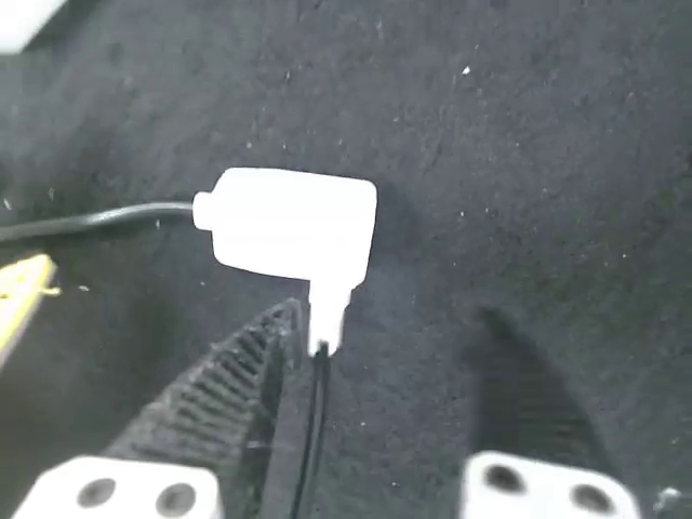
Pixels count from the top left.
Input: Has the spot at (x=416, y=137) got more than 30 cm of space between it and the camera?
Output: nope
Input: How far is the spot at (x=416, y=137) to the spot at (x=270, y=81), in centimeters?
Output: 4.9 cm
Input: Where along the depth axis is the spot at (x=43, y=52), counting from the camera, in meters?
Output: 0.149 m
